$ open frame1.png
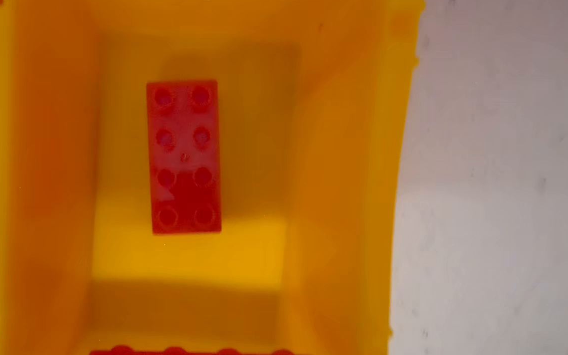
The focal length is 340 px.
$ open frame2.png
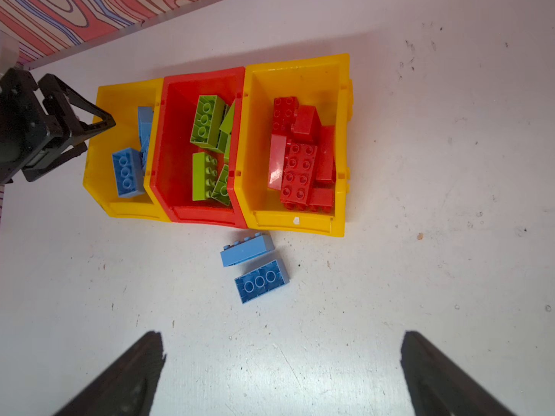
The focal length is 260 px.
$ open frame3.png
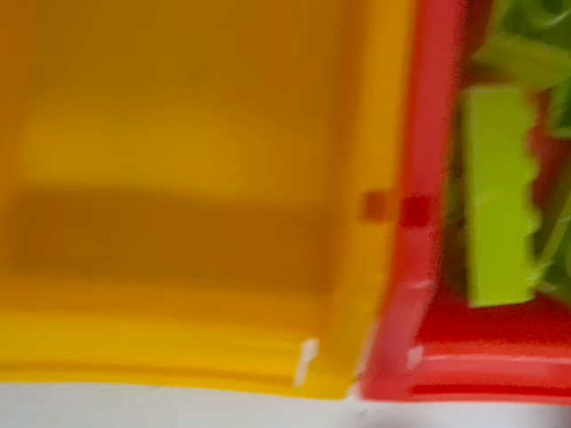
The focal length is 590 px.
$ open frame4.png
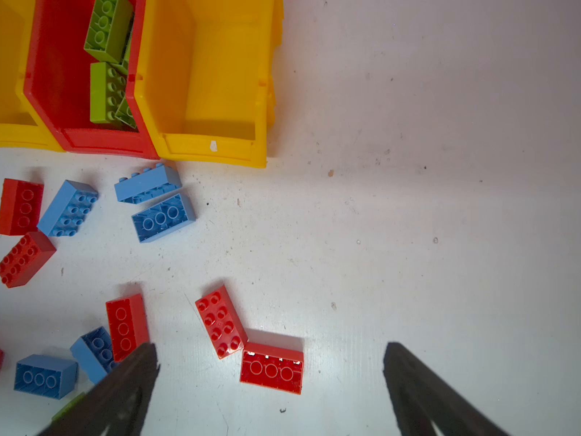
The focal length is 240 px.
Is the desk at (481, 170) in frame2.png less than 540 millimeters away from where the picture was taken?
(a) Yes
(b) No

a

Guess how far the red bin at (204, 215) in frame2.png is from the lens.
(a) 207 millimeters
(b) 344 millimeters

b

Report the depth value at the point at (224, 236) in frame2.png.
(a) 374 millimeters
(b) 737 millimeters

a

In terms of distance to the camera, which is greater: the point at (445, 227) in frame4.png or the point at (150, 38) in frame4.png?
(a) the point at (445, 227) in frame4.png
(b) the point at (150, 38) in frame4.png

a

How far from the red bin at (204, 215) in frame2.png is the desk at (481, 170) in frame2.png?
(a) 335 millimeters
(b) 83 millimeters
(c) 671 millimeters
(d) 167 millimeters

a

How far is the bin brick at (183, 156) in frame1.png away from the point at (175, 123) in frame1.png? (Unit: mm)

13 millimeters

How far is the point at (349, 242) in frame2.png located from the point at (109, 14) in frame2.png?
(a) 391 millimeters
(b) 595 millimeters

b

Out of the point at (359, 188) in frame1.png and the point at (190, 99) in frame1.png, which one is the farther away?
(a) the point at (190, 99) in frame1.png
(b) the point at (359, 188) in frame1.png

a

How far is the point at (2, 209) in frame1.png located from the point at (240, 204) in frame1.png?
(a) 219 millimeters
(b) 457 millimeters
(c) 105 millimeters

c

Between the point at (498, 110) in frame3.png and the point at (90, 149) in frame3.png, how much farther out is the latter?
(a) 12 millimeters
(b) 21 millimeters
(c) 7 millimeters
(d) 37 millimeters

d

